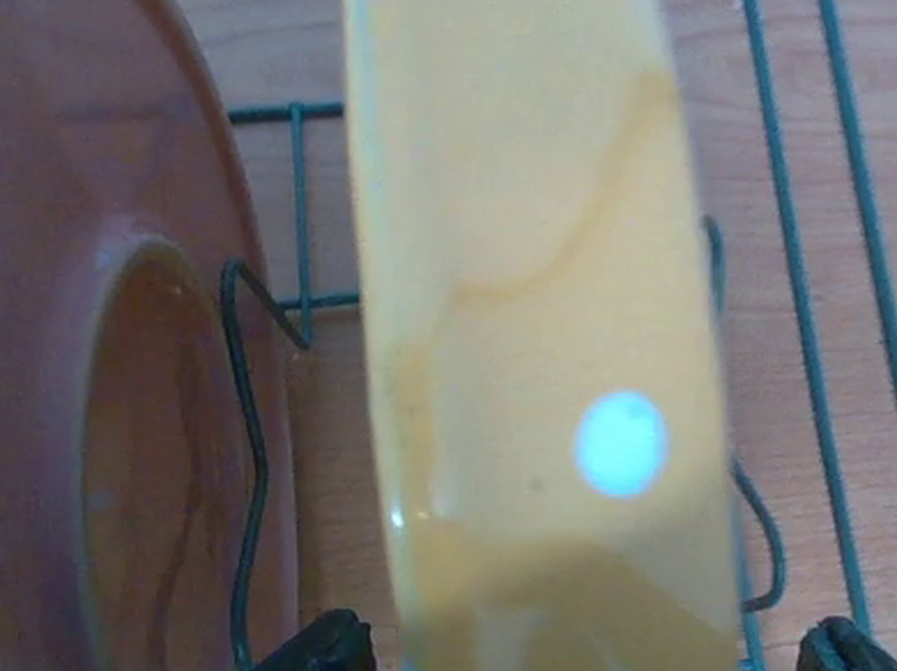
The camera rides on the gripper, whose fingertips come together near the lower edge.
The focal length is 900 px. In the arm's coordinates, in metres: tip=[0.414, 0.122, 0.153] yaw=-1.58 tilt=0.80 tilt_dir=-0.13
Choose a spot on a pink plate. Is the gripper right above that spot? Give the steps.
Pink plate: pixel (51, 210)
Where the gripper would land: (592, 648)
Gap right in the picture ≈ -0.061 m
Gap up in the picture ≈ 0.047 m
Picture right, in the arm's axes = (cos(yaw), sin(yaw)) = (cos(-1.58), sin(-1.58)) = (-0.009, -1.000)
Picture up, in the arm's axes = (-sin(yaw), cos(yaw)) = (1.000, -0.009)
Move = gap right × picture right + gap up × picture up = -0.061 × (-0.009, -1.000) + 0.047 × (1.000, -0.009) = (0.048, 0.061) m
Target = tip + move = (0.414, 0.122) + (0.048, 0.061) = (0.462, 0.183) m
Length of the move = √(0.048² + 0.061²) = 0.078 m
Lined up (within 0.02 m)? 0.078 ≥ 0.02, so no
